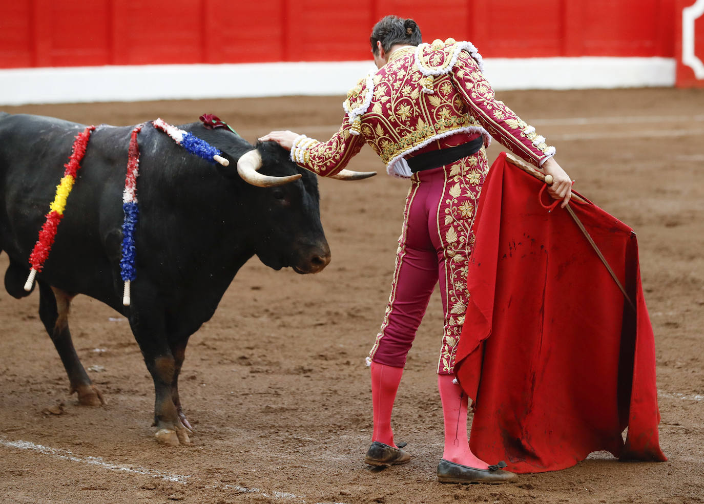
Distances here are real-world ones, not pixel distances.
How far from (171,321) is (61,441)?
2.09 feet

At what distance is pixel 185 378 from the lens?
8.71 meters

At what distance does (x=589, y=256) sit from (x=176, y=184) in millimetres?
1664

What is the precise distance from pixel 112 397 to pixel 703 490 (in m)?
3.19

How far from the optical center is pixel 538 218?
243 inches

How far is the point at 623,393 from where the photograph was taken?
653 centimetres

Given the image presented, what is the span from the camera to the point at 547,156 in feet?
18.6

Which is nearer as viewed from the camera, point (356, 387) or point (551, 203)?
point (551, 203)

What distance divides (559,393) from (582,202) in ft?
2.21

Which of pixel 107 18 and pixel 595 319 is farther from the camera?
pixel 107 18

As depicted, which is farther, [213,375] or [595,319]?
[213,375]

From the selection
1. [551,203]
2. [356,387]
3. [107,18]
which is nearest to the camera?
[551,203]

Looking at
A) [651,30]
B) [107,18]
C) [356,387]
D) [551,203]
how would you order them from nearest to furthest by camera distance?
[551,203] → [356,387] → [107,18] → [651,30]

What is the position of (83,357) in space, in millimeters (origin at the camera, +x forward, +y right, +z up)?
(9336, -1323, -521)

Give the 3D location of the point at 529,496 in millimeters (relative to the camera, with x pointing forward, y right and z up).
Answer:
(5754, 539, -743)

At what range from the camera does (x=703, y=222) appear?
15.0m

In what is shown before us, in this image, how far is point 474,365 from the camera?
6.00 metres

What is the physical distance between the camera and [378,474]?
633cm

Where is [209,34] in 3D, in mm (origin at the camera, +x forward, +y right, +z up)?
(28797, -2168, 3312)

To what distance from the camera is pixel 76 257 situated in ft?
24.7

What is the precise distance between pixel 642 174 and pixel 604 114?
900cm

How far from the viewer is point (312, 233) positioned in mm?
6918

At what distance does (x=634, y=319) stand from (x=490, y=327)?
766 millimetres
